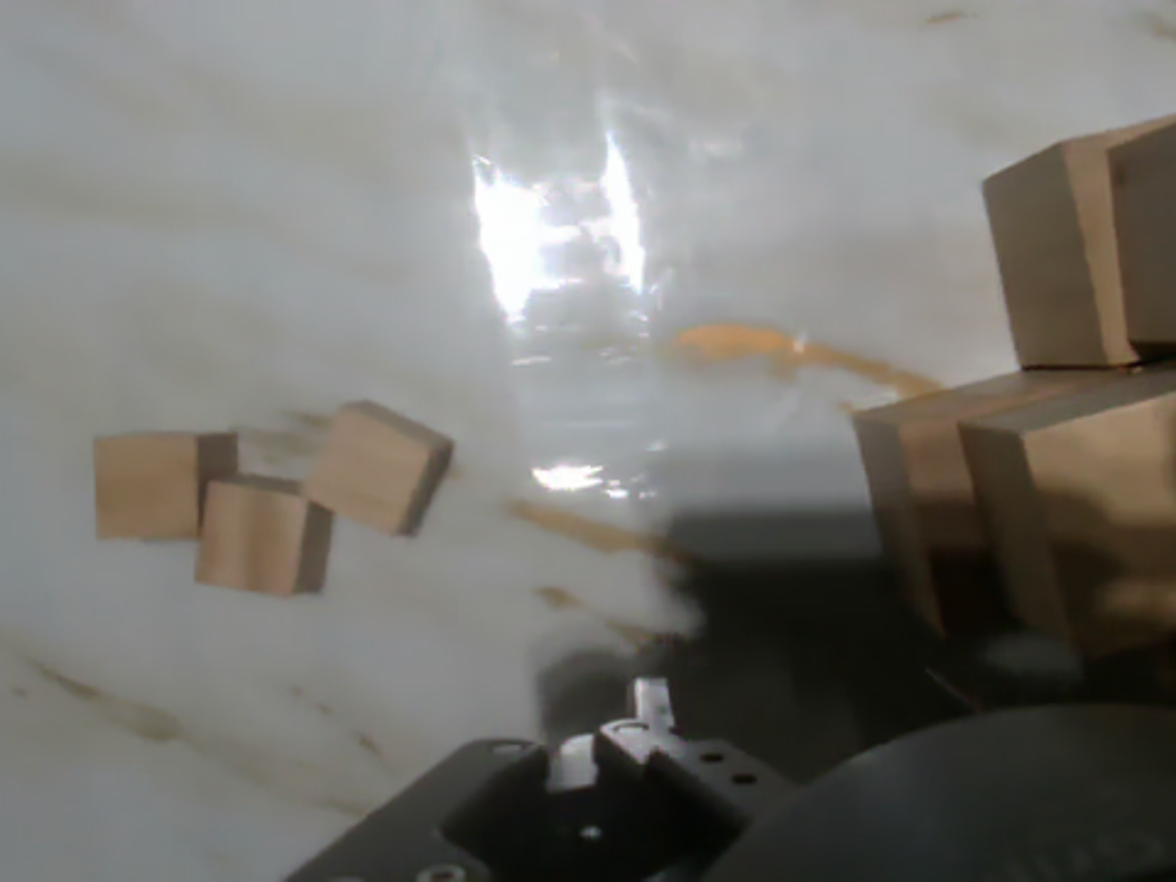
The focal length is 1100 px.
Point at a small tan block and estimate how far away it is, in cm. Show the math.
Location: (158, 466)
Edge pixels: (165, 434), (165, 537)
Apparent size = 537 − 434 = 103 px
Real size ≈ 3.0 cm
Depth = focal length × real size ÷ apparent size = 1100 × 3.0 ÷ 103 = 32.0 cm
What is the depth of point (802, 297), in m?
0.340
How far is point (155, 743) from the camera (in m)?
0.355
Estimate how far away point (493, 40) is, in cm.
33.7
